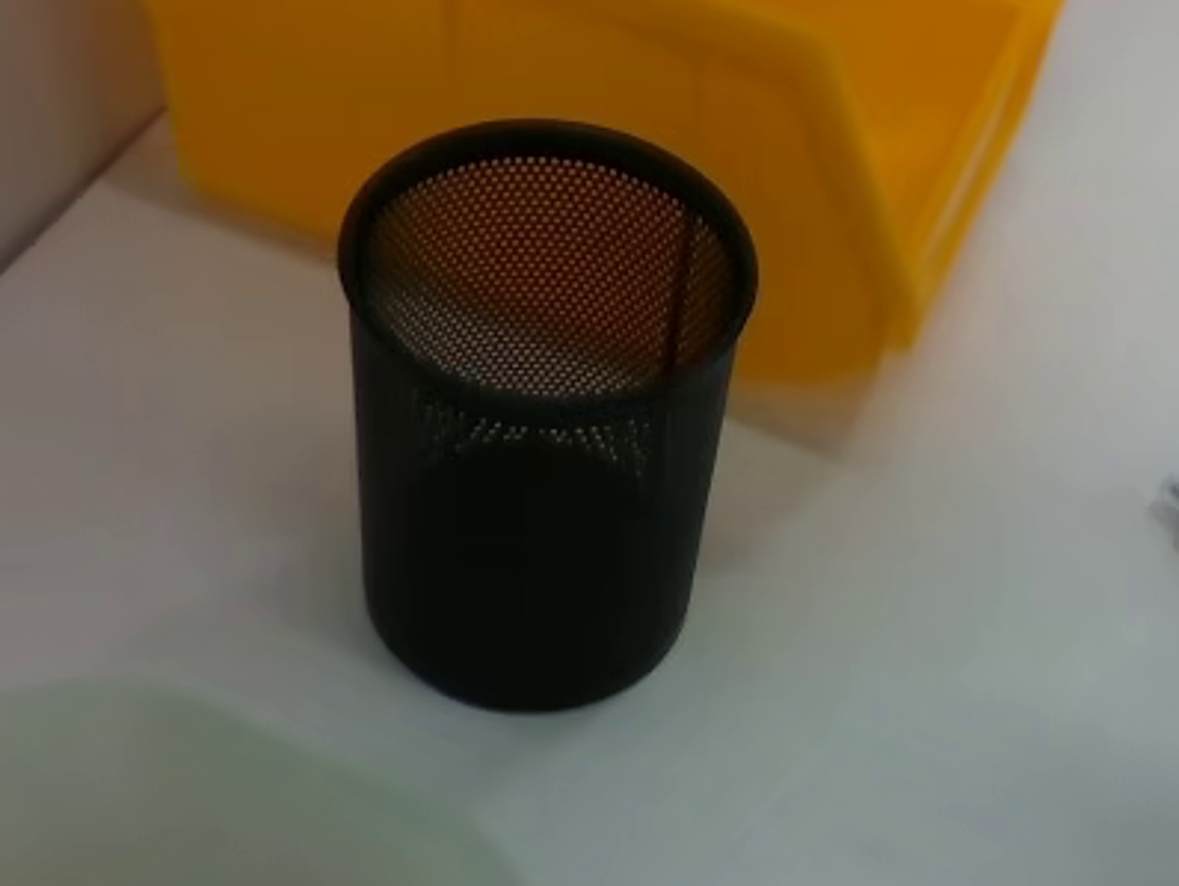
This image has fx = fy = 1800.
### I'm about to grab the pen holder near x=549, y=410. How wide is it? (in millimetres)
76 mm

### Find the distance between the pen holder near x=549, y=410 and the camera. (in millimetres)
334 mm

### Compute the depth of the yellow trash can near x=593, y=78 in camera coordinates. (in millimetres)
413 mm

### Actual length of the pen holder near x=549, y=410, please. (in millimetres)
128 mm

